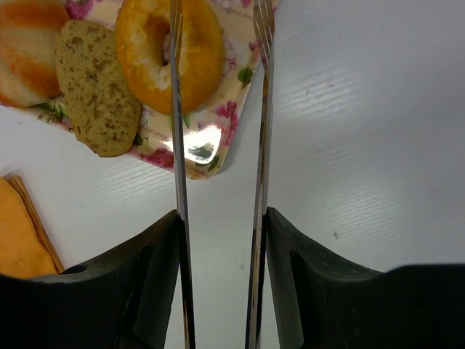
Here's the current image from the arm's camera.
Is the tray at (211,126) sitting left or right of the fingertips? left
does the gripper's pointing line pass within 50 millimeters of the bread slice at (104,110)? No
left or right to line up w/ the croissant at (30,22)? left
